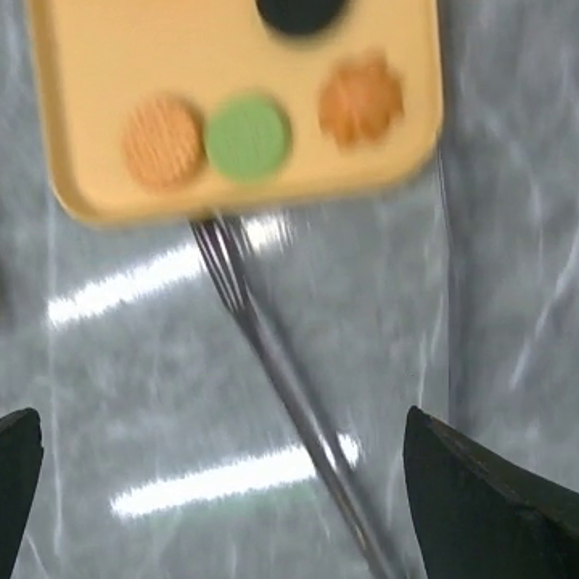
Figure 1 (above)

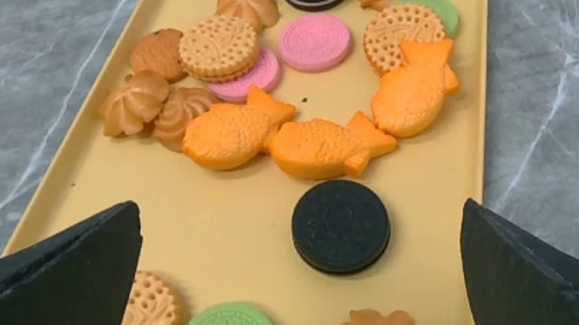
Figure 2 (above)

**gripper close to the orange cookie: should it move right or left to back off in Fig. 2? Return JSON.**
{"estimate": "left"}

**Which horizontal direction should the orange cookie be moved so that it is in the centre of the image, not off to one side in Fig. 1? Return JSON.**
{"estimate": "right"}

